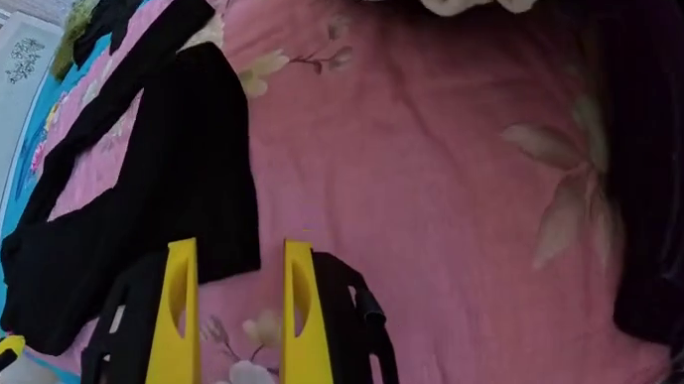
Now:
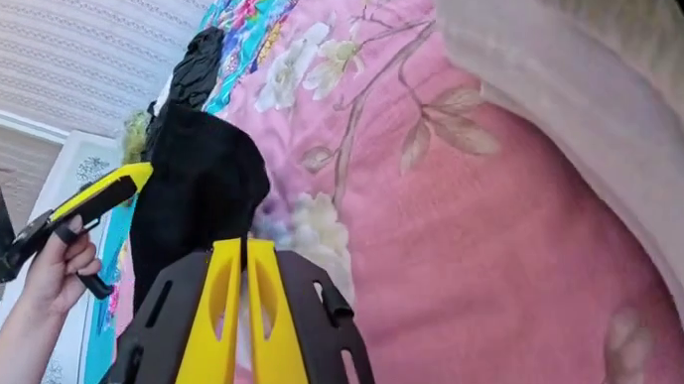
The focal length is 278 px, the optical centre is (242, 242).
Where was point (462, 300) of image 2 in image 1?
[266, 30]
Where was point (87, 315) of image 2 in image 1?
[7, 182]
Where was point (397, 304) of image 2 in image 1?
[239, 40]
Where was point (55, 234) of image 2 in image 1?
moved
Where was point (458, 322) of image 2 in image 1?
[263, 37]
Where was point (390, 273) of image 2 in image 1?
[239, 31]
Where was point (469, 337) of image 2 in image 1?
[266, 40]
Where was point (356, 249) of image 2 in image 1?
[227, 28]
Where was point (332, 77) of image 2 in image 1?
out of view
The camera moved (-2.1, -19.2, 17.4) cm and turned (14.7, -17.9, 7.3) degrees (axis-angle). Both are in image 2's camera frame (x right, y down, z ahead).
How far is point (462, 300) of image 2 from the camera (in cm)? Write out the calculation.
Match in image 1: (266, 30)
Lens distortion: too large to triangulate
Depth by eye ≈ 10.7 cm
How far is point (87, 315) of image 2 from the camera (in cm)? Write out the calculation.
Match in image 1: (7, 182)
Lens distortion: too large to triangulate
Depth by eye ≈ 123.0 cm
